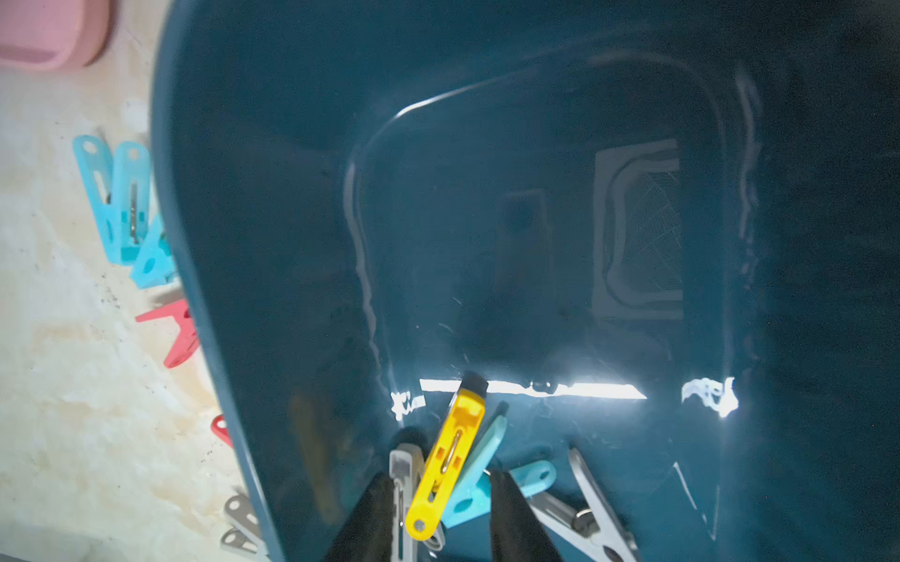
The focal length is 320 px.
Give the along-axis distance from the fingertip plane to the yellow clothespin seen at 448,462. I need it in cm.
Answer:
About 2.5cm along the axis.
